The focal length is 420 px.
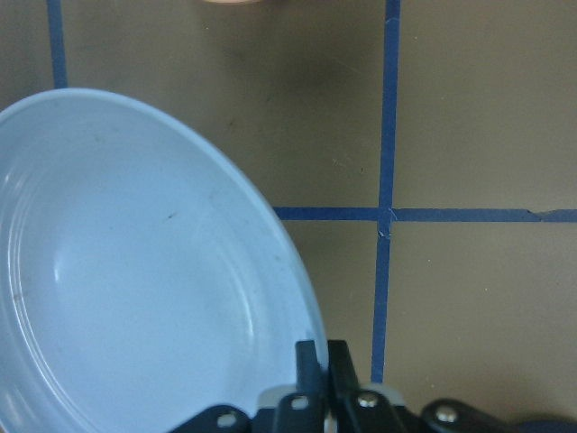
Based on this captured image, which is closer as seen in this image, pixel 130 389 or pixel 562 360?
pixel 130 389

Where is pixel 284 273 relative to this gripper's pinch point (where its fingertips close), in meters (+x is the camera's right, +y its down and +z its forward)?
(-0.014, -0.034, 0.016)

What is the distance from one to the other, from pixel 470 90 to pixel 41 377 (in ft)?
1.035

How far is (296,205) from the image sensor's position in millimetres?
314

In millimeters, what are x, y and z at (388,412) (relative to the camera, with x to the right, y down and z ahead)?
(25, 51, 108)

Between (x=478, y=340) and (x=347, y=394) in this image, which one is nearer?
(x=347, y=394)

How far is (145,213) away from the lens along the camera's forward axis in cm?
19.1

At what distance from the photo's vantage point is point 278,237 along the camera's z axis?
0.547 feet

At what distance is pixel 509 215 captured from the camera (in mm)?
308

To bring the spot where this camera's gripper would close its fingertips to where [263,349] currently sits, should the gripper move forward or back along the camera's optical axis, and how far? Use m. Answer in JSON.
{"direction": "forward", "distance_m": 0.032}

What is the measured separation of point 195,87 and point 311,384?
0.783 ft

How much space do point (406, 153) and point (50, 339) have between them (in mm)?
250

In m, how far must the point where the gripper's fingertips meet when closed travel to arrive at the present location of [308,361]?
0.023

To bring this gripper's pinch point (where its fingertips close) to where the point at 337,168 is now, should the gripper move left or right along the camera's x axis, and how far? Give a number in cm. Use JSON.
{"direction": "right", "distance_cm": 2.3}

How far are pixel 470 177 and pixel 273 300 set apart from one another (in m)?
0.194

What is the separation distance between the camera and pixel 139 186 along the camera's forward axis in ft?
0.611

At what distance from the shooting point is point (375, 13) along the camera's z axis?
11.31 inches

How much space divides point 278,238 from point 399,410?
0.252 ft

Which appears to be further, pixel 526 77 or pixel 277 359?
pixel 526 77

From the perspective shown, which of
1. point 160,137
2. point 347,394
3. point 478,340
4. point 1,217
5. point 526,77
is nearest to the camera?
point 347,394

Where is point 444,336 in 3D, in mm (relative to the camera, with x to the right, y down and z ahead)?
(120, 93, 328)

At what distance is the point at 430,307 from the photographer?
32.4cm

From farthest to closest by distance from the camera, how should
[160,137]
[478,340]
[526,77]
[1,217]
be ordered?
[478,340] > [526,77] > [1,217] > [160,137]

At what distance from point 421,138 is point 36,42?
285 mm

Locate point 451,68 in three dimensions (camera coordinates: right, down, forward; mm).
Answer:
(112, -103, 291)

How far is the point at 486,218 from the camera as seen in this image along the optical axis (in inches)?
12.18

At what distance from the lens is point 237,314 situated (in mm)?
195
